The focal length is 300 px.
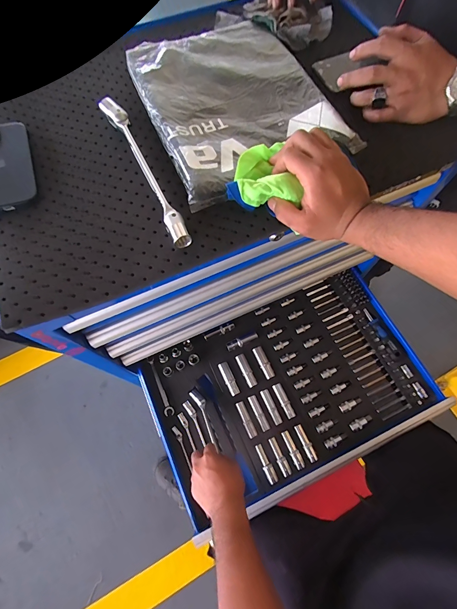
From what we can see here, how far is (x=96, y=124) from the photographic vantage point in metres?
0.449

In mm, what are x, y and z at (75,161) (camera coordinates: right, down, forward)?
(-212, -199, 424)

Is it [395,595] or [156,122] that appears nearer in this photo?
[395,595]

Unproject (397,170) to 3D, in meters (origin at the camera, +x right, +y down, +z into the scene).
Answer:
(0.222, -0.176, 0.400)

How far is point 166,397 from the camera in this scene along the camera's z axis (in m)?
0.696

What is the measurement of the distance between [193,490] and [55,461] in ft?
3.075

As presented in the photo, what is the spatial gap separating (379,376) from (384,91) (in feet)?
1.831

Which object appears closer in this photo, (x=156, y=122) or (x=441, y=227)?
(x=441, y=227)

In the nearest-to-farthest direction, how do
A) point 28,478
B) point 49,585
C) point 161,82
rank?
point 161,82
point 49,585
point 28,478

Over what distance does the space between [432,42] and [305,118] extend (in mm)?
175

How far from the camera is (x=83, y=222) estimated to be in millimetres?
384

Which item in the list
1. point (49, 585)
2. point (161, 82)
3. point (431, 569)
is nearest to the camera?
point (431, 569)

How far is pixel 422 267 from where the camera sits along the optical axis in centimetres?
29.6

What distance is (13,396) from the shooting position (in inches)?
48.88

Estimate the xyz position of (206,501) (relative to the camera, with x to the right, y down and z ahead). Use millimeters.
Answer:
(-36, 328, 507)

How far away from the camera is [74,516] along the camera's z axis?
1106 millimetres

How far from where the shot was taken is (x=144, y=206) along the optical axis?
0.395 m

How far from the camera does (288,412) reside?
67.4 centimetres

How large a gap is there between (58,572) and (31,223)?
49.04 inches

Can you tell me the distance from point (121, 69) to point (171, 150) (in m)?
0.210

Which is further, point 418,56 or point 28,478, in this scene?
point 28,478

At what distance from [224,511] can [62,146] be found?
1.927 ft

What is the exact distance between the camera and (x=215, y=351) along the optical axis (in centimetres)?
72.2
